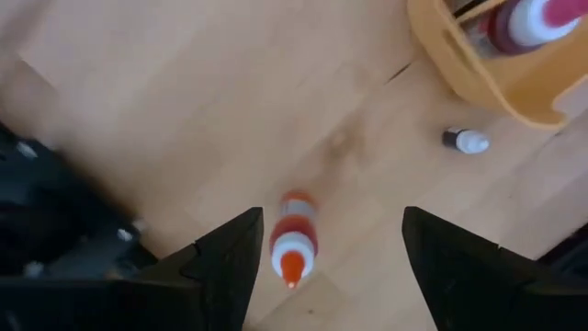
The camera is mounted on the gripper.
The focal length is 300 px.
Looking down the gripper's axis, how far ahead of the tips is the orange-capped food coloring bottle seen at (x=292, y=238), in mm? roughly 70 millimeters
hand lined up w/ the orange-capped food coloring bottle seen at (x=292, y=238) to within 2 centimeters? no
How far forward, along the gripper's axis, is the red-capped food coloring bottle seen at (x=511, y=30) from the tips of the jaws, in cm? roughly 9.0 centimeters
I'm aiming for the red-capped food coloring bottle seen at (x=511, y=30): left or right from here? right
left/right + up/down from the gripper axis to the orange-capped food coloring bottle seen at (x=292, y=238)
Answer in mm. left 13 millimeters, down 53 millimeters
